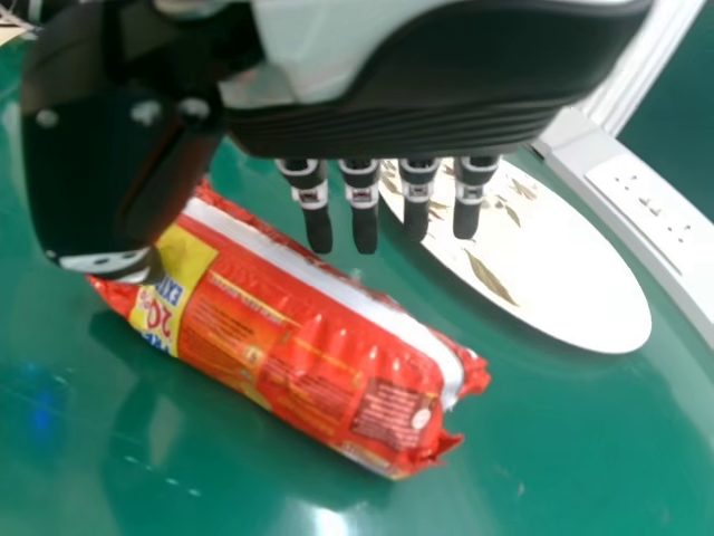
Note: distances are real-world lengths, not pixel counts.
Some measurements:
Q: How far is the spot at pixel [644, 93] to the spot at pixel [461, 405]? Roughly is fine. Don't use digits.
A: sixty-four centimetres
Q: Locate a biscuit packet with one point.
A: [314, 347]
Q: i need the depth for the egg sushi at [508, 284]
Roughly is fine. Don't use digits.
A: not visible
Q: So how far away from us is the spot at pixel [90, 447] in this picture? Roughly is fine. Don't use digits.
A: eleven centimetres
